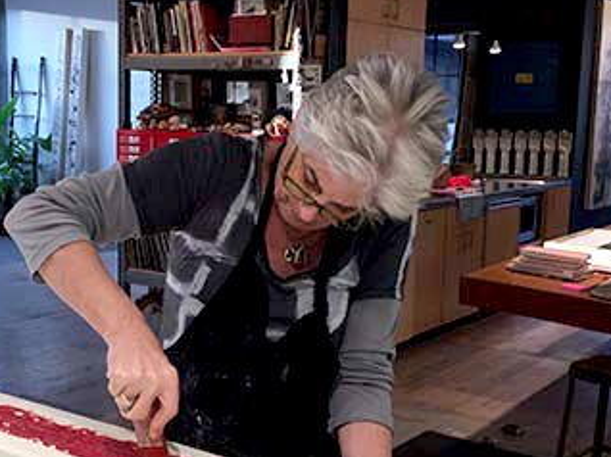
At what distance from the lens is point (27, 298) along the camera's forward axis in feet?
22.7

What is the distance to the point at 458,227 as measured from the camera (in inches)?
239

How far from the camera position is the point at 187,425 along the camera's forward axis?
174 centimetres

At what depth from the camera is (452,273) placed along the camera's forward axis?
6111 mm

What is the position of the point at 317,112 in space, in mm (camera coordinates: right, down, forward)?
(18, -175, 1478)

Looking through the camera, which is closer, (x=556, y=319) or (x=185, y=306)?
(x=185, y=306)

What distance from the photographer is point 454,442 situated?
326cm

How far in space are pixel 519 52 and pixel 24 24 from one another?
5.43 metres

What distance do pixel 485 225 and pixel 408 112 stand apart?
5.12 m

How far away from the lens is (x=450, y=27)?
12.0 metres

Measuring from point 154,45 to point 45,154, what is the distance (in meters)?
5.32

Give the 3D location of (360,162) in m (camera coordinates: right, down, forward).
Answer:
(0.08, -0.10, 1.44)

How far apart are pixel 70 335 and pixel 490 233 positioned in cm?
285

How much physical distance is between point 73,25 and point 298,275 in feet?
29.6

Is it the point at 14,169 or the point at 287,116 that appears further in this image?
the point at 14,169

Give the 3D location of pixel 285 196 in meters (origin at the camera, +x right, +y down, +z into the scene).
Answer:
(-0.03, -0.05, 1.63)

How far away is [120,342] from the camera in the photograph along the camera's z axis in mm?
1248

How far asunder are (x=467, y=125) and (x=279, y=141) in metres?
6.94

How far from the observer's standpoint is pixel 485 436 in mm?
4370

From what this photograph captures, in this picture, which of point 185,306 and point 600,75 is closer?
point 185,306

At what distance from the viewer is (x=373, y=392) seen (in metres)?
1.70

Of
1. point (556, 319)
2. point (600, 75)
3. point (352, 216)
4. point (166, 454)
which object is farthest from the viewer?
point (600, 75)

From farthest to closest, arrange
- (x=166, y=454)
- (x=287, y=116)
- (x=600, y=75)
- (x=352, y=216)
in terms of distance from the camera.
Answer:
(x=600, y=75)
(x=287, y=116)
(x=352, y=216)
(x=166, y=454)
